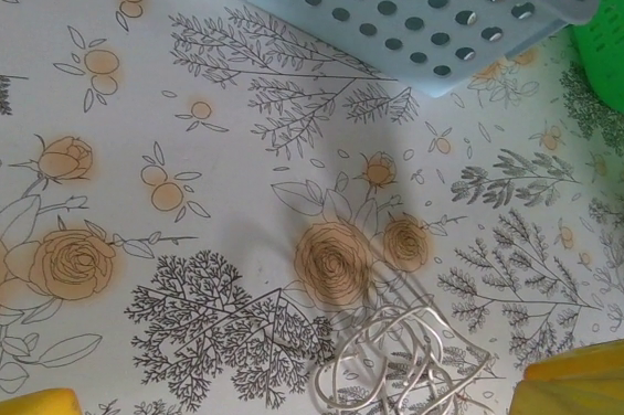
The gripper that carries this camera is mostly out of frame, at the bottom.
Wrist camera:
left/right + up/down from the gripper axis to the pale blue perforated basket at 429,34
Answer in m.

Right by 0.062 metres and up by 0.075 metres.

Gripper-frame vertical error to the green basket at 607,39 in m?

Up by 0.074 metres.

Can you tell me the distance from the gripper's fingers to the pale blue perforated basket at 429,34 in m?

Approximately 0.177 metres.

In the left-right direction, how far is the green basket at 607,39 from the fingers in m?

Right by 0.203 metres.

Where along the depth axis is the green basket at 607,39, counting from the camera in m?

Approximately 0.272 metres.

